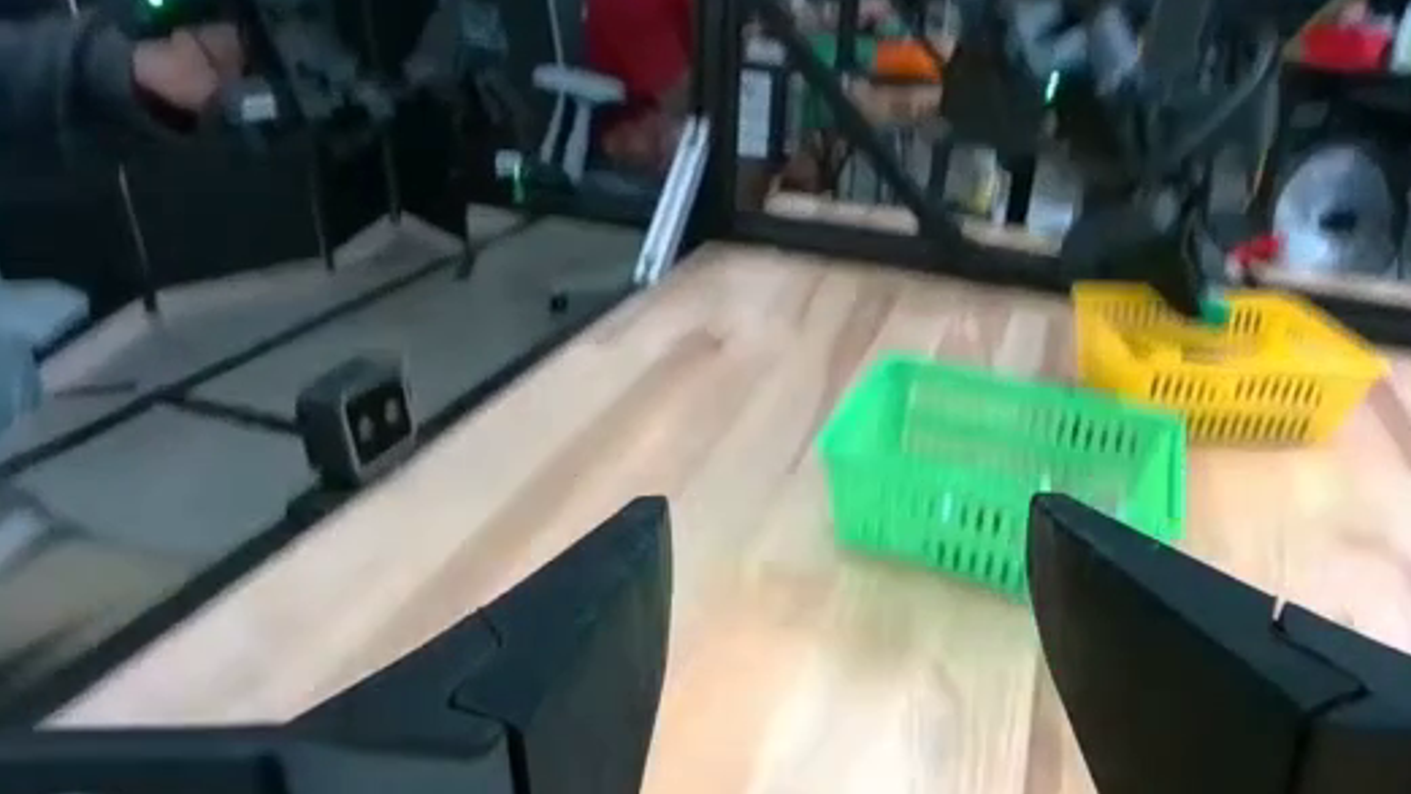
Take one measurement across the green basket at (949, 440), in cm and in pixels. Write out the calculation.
Actual span ≈ 15.0 cm
Edge pixels: (820, 446), (1180, 520)
Span in pixels = √((1180 − 820)² + (520 − 446)²) = 368 px
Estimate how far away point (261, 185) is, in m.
2.804
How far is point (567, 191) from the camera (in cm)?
85.7
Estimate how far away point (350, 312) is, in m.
2.712
